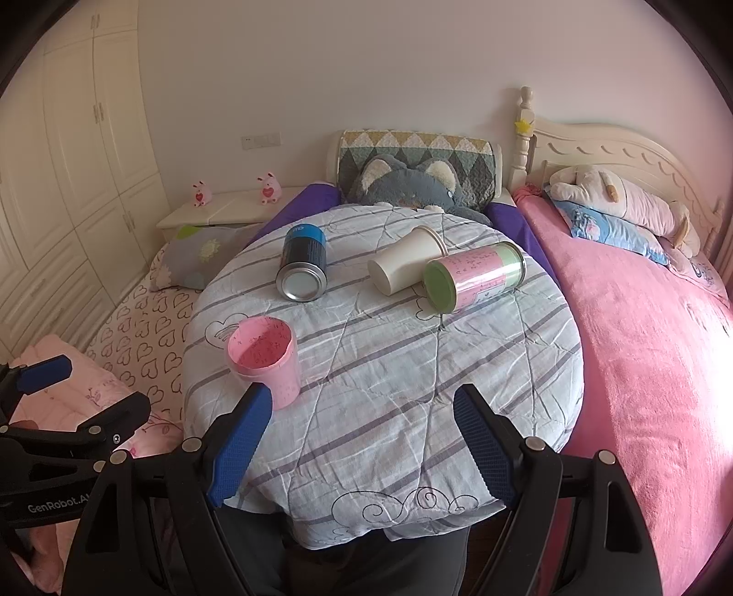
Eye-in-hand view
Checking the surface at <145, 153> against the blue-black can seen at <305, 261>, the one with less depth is the blue-black can seen at <305, 261>.
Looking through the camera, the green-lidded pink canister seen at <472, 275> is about 0.308 m away.
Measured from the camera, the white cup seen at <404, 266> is 0.347 m away.
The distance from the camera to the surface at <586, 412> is 0.420 m.
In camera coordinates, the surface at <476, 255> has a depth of 0.323 m.
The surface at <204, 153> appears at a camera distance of 1.355 m.
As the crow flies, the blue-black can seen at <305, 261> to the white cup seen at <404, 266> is 0.123 m.
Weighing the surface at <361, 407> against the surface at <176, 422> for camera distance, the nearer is the surface at <361, 407>.
